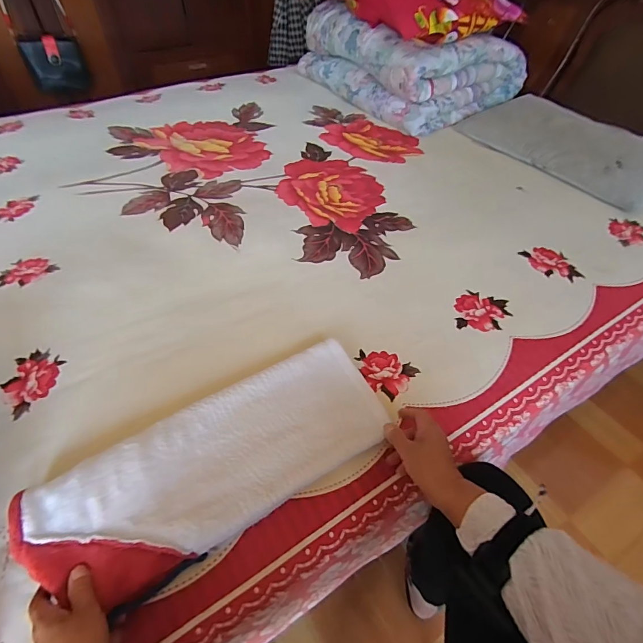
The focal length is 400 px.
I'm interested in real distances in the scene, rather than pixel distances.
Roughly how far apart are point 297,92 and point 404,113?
0.46 metres

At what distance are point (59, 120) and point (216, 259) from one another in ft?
3.03

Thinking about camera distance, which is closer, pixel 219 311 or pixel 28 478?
pixel 28 478

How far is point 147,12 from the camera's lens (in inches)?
65.24

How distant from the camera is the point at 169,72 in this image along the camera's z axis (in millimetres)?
1819

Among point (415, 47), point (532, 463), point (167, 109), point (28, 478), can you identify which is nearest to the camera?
point (28, 478)

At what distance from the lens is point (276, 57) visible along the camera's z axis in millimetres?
1949

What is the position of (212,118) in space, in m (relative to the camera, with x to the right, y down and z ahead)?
(-0.362, -0.676, 1.320)

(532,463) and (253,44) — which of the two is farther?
(253,44)

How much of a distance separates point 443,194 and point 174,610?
3.188ft

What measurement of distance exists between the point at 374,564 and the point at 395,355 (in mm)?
487

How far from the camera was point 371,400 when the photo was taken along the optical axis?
590 millimetres

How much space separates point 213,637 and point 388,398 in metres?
0.36

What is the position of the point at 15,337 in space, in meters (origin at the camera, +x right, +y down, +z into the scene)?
(-0.518, 0.026, 0.682)

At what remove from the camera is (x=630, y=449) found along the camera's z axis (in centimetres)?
100.9

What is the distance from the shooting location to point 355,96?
132.2 centimetres

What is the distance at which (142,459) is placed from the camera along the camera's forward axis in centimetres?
49.9

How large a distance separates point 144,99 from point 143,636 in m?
1.53

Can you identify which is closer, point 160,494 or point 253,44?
point 160,494

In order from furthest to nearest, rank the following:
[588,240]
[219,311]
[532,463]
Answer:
1. [532,463]
2. [588,240]
3. [219,311]

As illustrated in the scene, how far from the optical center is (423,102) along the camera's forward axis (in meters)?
1.18

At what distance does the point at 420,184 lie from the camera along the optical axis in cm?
103.9

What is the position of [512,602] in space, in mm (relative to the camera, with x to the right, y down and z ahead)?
(173, 254, 367)
